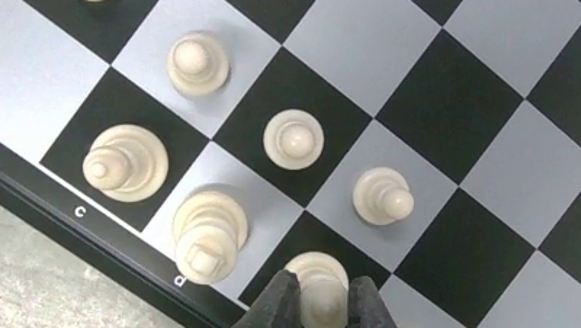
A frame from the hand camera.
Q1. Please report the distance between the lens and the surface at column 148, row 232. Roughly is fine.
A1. 172 mm

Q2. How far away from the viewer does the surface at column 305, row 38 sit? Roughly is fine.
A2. 172 mm

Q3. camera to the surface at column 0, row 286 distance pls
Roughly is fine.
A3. 187 mm

